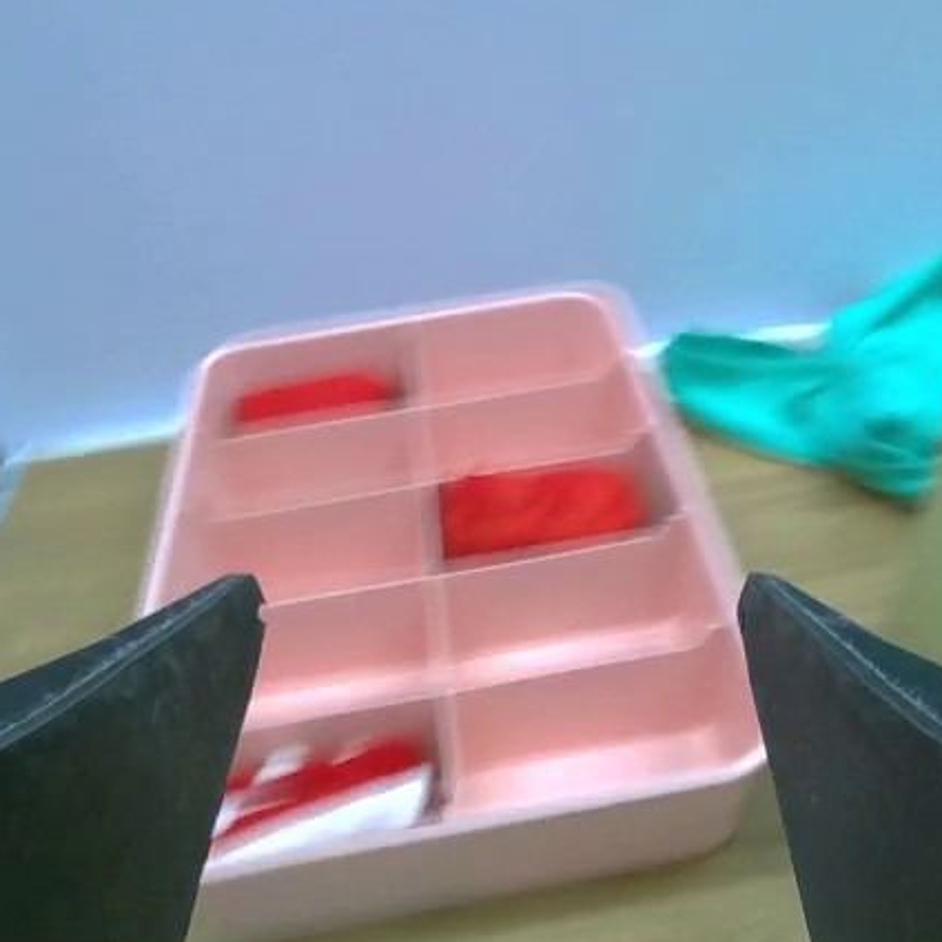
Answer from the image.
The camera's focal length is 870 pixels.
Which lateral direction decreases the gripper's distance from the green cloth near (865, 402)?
Right
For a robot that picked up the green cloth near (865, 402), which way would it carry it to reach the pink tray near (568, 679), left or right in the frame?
Left
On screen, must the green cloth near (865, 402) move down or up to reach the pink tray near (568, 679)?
Down
